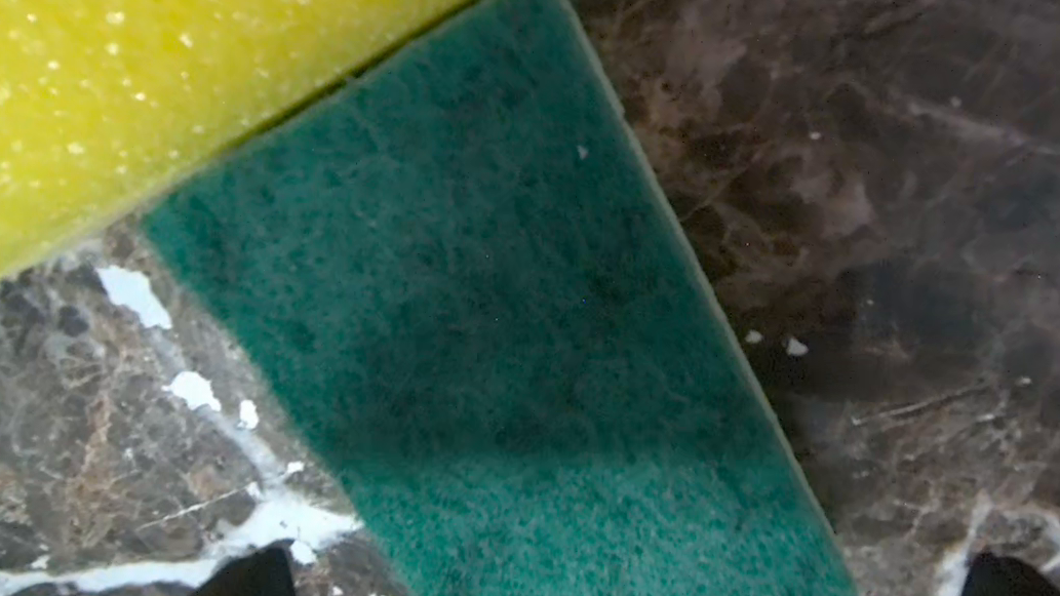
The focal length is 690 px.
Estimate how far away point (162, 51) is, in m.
0.09
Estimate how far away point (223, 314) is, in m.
0.10
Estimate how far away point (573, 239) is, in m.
0.10
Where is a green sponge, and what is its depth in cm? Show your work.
Pixel: (496, 363)
Edges: (337, 480), (711, 293)
Size in the image = sqrt((711 - 337)^2 + (480 - 293)^2) = 418 px
Actual size: about 6.5 cm
Depth = focal length * actual size / size in the image = 690 * 6.5 / 418 = 10.7 cm
